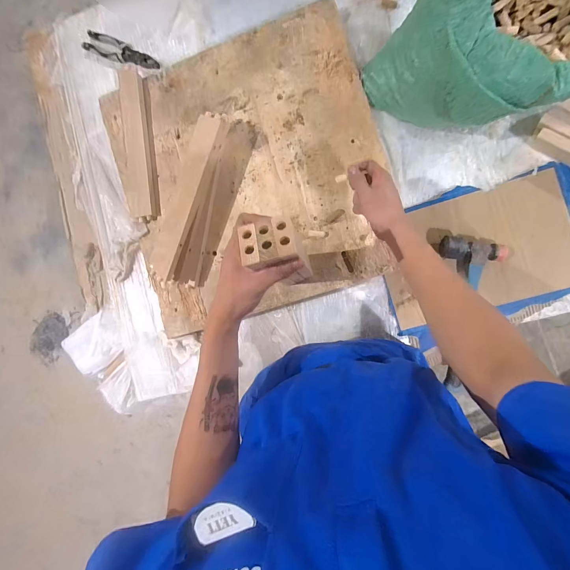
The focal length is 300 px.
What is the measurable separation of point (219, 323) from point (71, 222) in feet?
2.115

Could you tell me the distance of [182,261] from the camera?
0.655m

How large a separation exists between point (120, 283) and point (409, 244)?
0.672 m

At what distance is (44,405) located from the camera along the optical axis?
1696 millimetres

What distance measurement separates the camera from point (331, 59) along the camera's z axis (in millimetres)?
645

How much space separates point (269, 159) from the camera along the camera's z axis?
666mm

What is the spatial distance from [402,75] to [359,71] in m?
0.106

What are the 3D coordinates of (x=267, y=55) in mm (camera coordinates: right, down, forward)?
(-38, -500, 659)

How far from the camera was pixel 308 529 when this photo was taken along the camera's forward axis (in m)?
0.195

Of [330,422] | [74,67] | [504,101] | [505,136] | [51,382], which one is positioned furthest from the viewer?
[51,382]

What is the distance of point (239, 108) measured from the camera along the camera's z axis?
67.0 centimetres

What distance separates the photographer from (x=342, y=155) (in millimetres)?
650

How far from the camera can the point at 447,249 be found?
613 mm

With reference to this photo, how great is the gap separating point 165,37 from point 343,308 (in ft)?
2.598

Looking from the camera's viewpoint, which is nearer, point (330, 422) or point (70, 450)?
point (330, 422)

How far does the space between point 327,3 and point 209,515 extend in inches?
34.99

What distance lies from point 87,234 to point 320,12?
0.743m

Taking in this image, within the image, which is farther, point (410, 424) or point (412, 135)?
point (412, 135)

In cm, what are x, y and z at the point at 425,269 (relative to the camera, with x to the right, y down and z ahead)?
(19.9, -2.3, 42.7)

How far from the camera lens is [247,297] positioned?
1.229ft

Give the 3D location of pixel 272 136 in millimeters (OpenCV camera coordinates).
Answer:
(-26, -326, 664)

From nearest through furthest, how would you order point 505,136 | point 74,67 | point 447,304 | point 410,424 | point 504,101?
1. point 410,424
2. point 447,304
3. point 504,101
4. point 505,136
5. point 74,67

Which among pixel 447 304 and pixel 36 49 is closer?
pixel 447 304
